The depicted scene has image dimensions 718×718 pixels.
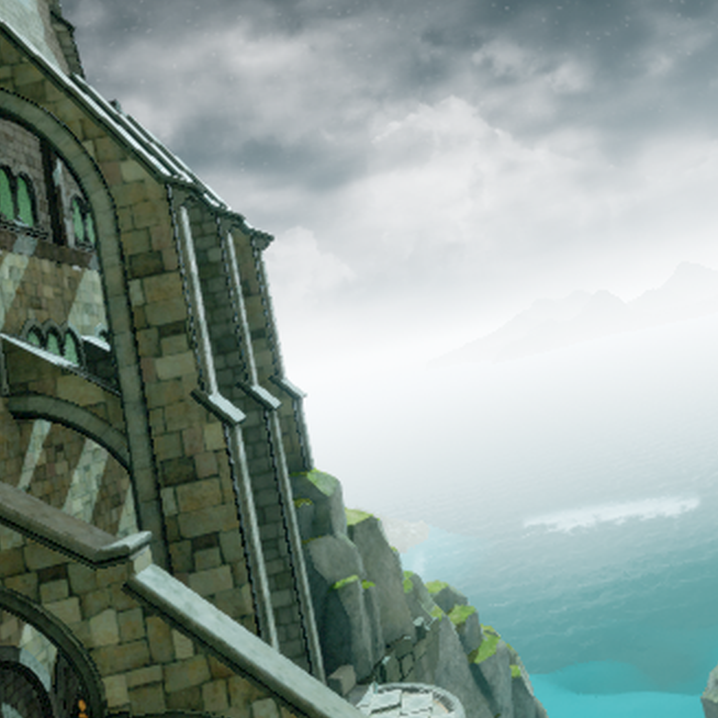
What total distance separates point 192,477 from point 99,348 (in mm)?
7047

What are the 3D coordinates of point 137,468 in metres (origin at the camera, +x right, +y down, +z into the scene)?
(-5.43, 2.48, 19.06)

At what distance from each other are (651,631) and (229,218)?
56.6 metres

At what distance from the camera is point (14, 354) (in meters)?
19.5

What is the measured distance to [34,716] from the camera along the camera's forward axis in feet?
62.6

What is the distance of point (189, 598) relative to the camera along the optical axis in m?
15.2

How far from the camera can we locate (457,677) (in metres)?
30.4

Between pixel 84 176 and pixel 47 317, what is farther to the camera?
pixel 47 317

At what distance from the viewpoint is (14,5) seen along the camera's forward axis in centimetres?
2490

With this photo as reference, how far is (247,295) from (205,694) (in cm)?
1557

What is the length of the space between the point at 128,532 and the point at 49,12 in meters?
20.3

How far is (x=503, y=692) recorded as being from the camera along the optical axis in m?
31.6

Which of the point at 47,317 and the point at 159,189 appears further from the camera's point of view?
the point at 47,317

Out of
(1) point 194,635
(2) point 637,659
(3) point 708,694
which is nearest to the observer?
(1) point 194,635

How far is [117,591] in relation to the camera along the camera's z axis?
584 inches

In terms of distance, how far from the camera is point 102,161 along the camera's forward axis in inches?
751

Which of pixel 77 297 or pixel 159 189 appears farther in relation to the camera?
pixel 77 297

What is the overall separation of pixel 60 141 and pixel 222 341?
25.0ft

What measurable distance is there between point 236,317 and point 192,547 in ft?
23.7

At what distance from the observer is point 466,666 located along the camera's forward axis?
31.0 metres

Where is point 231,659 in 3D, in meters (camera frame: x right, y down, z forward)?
(-2.24, 5.33, 14.53)

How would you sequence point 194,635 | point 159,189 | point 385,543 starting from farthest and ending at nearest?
point 385,543 > point 159,189 > point 194,635

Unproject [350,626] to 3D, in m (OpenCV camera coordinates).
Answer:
(-0.10, 8.37, 25.01)
